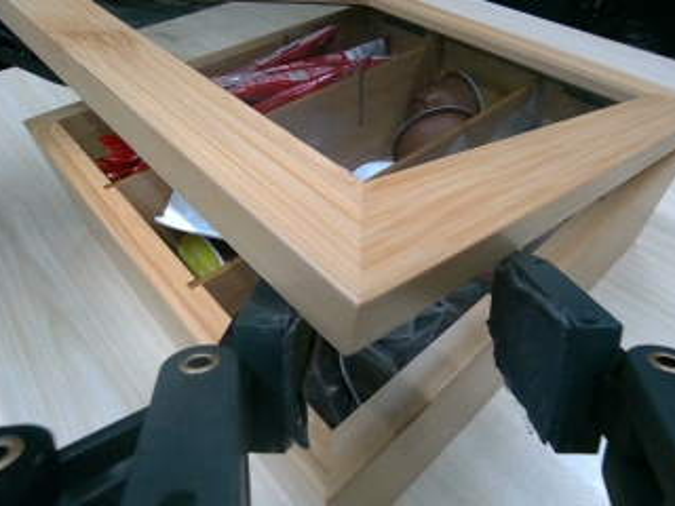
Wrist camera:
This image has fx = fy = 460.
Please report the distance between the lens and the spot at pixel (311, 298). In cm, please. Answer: 7.3 cm
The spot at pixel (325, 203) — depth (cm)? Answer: 8.3 cm
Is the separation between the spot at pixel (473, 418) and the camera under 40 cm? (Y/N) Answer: Y
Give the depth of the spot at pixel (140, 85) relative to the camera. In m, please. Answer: 0.117 m
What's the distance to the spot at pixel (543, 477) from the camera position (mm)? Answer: 174 mm
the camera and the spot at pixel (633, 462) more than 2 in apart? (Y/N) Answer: Y
